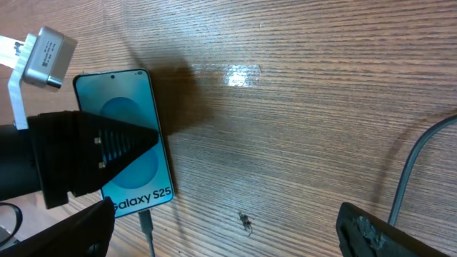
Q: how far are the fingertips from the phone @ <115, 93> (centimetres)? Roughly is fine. around 18 cm
